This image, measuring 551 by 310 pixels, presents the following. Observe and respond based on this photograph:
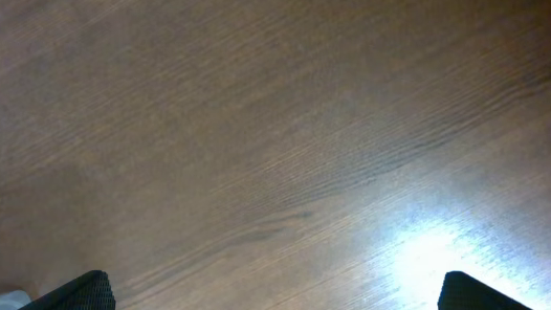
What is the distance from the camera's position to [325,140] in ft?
1.168

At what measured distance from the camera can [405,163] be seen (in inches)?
14.21

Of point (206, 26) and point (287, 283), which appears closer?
point (206, 26)

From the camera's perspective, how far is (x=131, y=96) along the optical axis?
13.61 inches

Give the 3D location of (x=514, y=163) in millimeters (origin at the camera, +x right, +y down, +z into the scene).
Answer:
(259, 10, 365)

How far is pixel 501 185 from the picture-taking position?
0.366 metres

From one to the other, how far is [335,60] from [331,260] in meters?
0.212

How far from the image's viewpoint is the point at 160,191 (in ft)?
1.162

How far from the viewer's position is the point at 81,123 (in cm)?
34.6

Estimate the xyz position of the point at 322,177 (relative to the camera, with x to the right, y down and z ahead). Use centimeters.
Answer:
(4.9, 2.4, 35.9)

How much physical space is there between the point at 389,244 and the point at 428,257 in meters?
0.048

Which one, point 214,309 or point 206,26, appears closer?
point 206,26

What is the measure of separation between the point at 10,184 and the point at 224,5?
287 mm

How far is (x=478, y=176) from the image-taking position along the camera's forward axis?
365 millimetres

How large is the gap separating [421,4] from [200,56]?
9.10 inches

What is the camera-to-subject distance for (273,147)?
35.5 centimetres

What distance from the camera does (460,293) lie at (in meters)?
0.084

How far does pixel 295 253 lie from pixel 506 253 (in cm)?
23.5

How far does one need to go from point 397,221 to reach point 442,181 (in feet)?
0.211

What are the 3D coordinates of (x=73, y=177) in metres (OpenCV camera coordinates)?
(-0.209, 0.023, 0.350)
